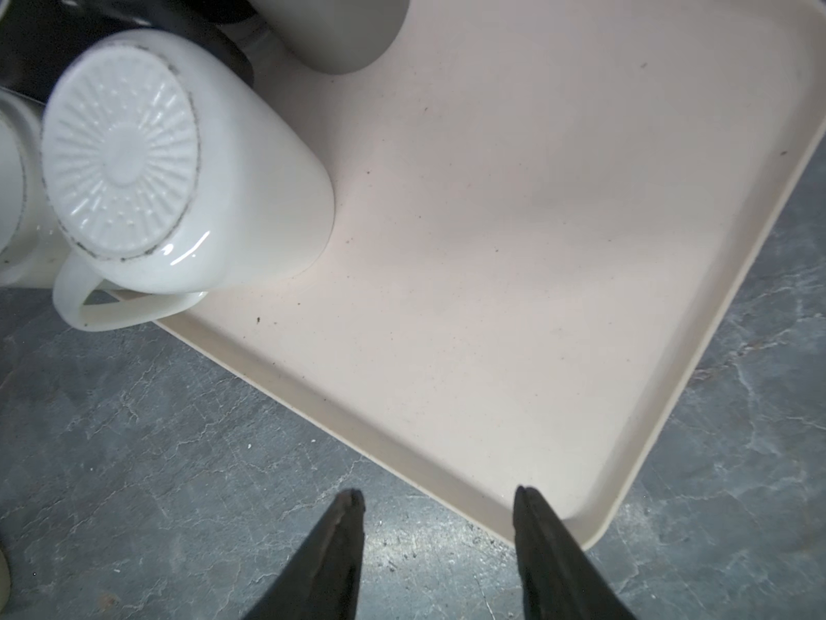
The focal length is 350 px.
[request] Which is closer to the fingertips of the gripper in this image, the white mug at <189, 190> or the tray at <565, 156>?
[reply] The white mug.
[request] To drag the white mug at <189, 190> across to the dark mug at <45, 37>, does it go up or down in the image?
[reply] Up.
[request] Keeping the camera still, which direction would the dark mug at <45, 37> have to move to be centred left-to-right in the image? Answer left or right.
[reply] Right.
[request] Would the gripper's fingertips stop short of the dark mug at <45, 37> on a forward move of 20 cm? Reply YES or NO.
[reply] NO.
